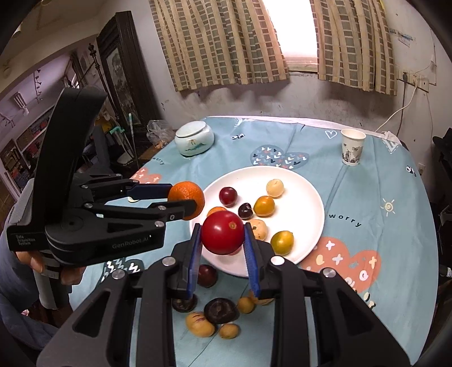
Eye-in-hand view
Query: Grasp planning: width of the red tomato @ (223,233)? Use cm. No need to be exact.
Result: My estimate is 3 cm.
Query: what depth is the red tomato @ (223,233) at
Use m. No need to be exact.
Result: Depth: 0.11 m.
